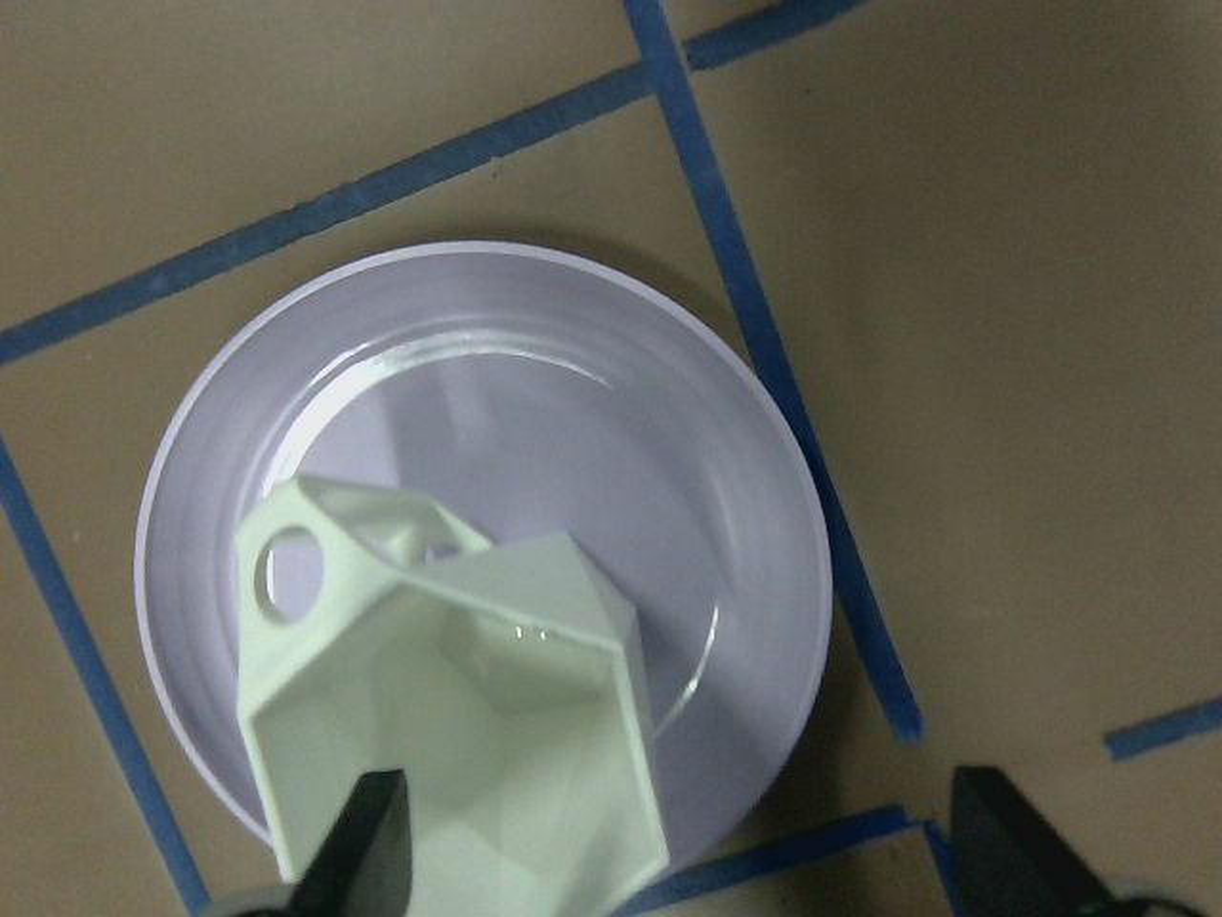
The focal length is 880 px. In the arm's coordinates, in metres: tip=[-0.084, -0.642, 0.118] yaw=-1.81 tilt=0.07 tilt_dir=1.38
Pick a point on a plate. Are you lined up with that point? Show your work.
Plate: at (520, 383)
Where the gripper would land: (680, 612)
Offset right in the picture ≈ -0.048 m
Offset up in the picture ≈ 0.070 m
Picture right, in the arm's axes = (cos(yaw), sin(yaw)) = (cos(-1.81), sin(-1.81)) = (-0.237, -0.972)
Picture up, in the arm's axes = (-sin(yaw), cos(yaw)) = (0.972, -0.237)
Move = offset right × picture right + offset up × picture up = -0.048 × (-0.237, -0.972) + 0.070 × (0.972, -0.237) = (0.079, 0.030) m
Goal = tip + move = (-0.084, -0.642) + (0.079, 0.030) = (-0.005, -0.612) m
Distance to move = √(0.079² + 0.030²) = 0.085 m
Lined up (within 0.02 m)? 0.085 ≥ 0.02, so no
